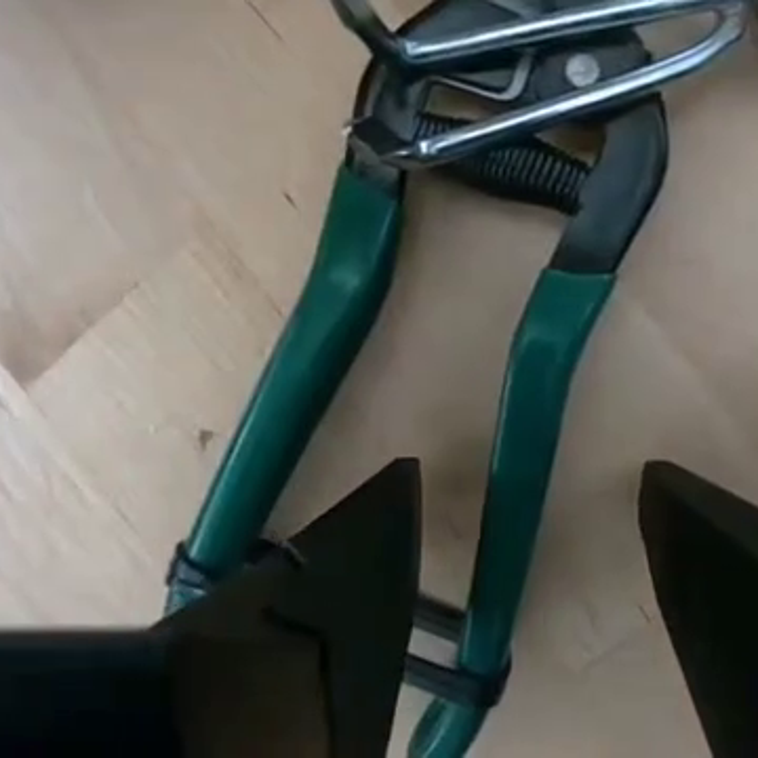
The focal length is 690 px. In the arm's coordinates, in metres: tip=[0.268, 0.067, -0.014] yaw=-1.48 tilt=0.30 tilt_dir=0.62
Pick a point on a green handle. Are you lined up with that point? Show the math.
Green handle: at (346, 285)
Spot straight below the gripper: (542, 492)
Error right in the image ≈ -0.028 m
Error up in the image ≈ 0.032 m
Image right, in the arm's axes = (cos(yaw), sin(yaw)) = (cos(-1.48), sin(-1.48)) = (0.091, -0.996)
Image up, in the arm's axes = (-sin(yaw), cos(yaw)) = (0.996, 0.091)
Move = error right · image right + error up · image up = -0.028 · (0.091, -0.996) + 0.032 · (0.996, 0.091) = (0.029, 0.031) m
Goal = tip + move = (0.268, 0.067) + (0.029, 0.031) = (0.297, 0.098) m
Distance to move = √(0.029² + 0.031²) = 0.042 m
Lined up (within 0.02 m)? 0.042 ≥ 0.02, so no
